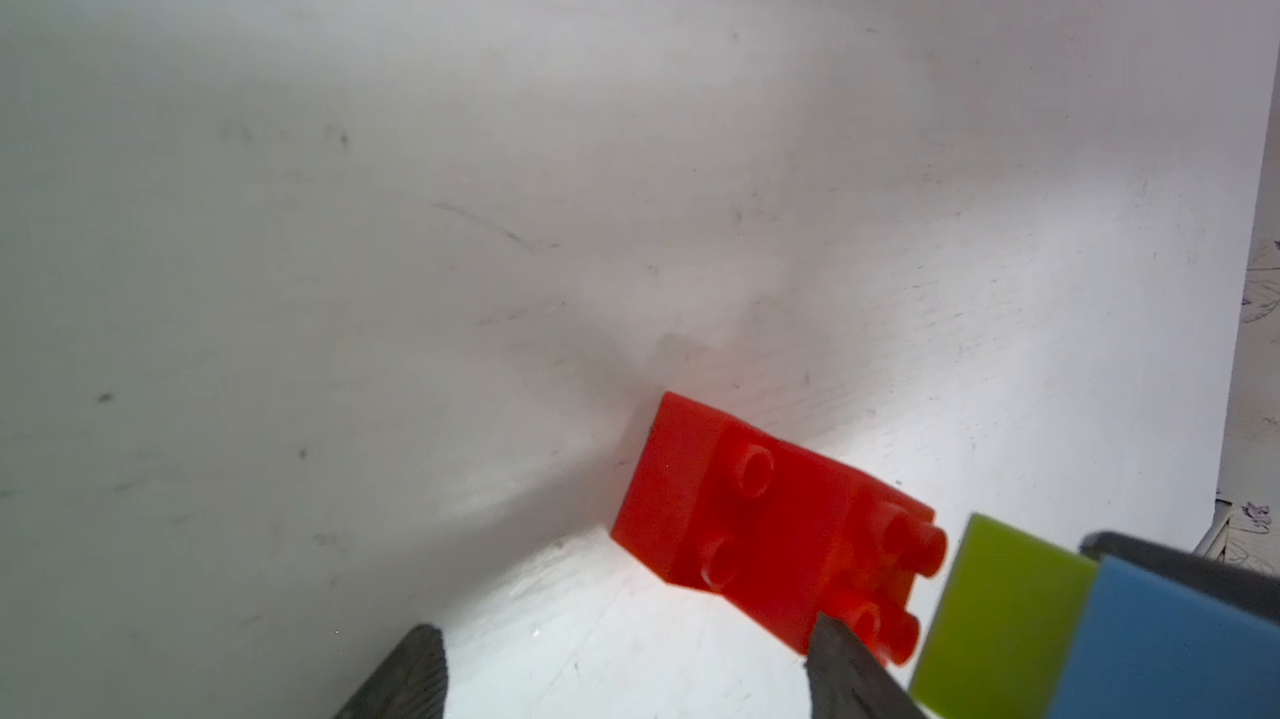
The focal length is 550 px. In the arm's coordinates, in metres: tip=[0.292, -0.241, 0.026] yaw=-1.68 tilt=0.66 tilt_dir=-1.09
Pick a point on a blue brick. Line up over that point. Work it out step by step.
Blue brick: at (1189, 692)
Where the gripper would land: (581, 597)
Error right in the picture ~ 0.062 m
Error up in the picture ~ 0.004 m
Picture right, in the arm's axes = (cos(yaw), sin(yaw)) = (cos(-1.68), sin(-1.68)) = (-0.109, -0.994)
Picture up, in the arm's axes = (-sin(yaw), cos(yaw)) = (0.994, -0.109)
Move = error right * picture right + error up * picture up = 0.062 * (-0.109, -0.994) + 0.004 * (0.994, -0.109) = (-0.003, -0.062) m
Goal = tip + move = (0.292, -0.241) + (-0.003, -0.062) = (0.289, -0.303) m
Distance to move = sqrt((-0.003)**2 + (-0.062)**2) = 0.062 m
Already lined up (within 0.02 m)? 0.062 >= 0.02, so no
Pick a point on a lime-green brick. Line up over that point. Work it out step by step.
Lime-green brick: at (1013, 596)
Where the gripper would land: (581, 597)
Error right in the picture ~ 0.056 m
Error up in the picture ~ 0.009 m
Picture right, in the arm's axes = (cos(yaw), sin(yaw)) = (cos(-1.68), sin(-1.68)) = (-0.109, -0.994)
Picture up, in the arm's axes = (-sin(yaw), cos(yaw)) = (0.994, -0.109)
Move = error right * picture right + error up * picture up = 0.056 * (-0.109, -0.994) + 0.009 * (0.994, -0.109) = (0.003, -0.057) m
Goal = tip + move = (0.292, -0.241) + (0.003, -0.057) = (0.295, -0.298) m
Distance to move = sqrt(0.003**2 + (-0.057)**2) = 0.057 m
Already lined up (within 0.02 m)? 0.057 >= 0.02, so no
